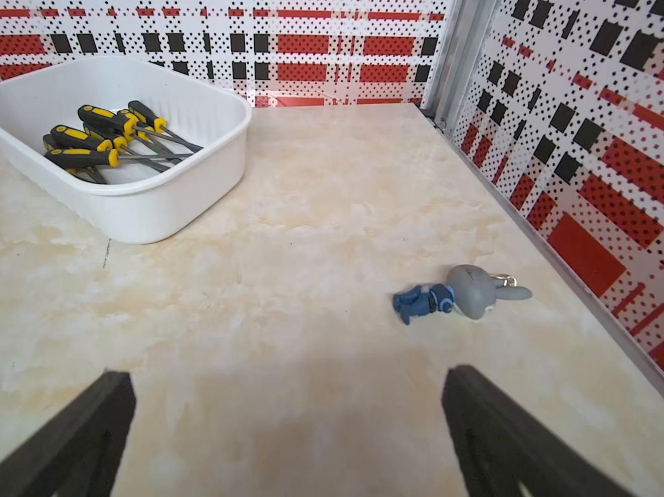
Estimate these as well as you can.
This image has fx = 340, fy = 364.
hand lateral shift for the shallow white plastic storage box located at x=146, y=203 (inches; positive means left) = +4.0
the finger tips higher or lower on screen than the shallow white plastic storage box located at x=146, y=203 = lower
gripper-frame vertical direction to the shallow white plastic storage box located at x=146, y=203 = down
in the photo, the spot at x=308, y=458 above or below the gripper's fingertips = below
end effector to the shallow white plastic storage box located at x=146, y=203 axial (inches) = 6.1
